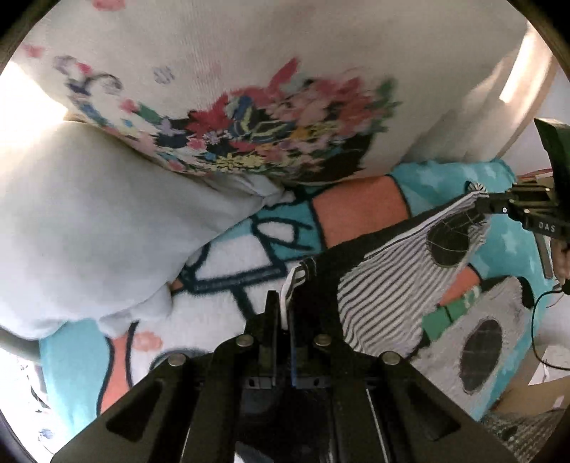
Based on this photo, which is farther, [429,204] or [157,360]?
[429,204]

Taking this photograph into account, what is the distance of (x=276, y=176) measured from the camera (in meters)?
0.174

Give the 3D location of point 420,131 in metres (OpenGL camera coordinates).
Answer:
(0.116, 0.090, -0.142)

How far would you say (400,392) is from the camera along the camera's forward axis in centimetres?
4.7

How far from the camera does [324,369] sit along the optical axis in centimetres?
6.6

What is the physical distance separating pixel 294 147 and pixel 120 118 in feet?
0.353

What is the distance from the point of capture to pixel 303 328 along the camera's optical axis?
86 millimetres

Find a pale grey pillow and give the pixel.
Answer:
(78, 221)

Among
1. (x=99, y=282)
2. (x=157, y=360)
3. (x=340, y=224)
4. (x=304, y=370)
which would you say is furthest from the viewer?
(x=340, y=224)

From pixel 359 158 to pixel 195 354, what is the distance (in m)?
0.226

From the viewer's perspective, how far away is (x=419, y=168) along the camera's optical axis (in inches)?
11.83

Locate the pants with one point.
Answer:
(385, 281)

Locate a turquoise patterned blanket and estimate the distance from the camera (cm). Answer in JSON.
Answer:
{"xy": [235, 264], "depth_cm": 21.4}

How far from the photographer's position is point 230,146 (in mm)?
120

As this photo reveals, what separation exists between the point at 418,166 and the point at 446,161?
0.380 ft

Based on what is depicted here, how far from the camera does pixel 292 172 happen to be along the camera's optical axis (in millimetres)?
162

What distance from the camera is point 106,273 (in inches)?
4.84

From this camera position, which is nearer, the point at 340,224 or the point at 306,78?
the point at 306,78

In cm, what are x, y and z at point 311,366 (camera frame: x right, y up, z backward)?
(1.0, -4.5, -6.7)

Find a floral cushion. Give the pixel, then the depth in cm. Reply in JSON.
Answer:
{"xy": [271, 142], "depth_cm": 12.1}
